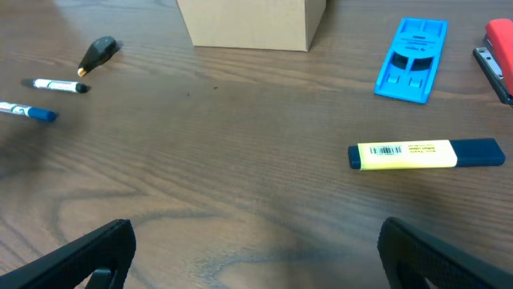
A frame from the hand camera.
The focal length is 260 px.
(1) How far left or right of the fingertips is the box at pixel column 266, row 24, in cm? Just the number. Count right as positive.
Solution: 1.4
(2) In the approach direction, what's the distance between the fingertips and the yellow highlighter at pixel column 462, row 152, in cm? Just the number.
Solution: 11.9
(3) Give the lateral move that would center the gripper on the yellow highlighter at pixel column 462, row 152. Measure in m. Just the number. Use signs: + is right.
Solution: 0.171
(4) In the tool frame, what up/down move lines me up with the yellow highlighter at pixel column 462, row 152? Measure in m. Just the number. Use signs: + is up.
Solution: -0.024
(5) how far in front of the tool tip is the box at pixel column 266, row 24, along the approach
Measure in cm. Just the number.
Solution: 31.1
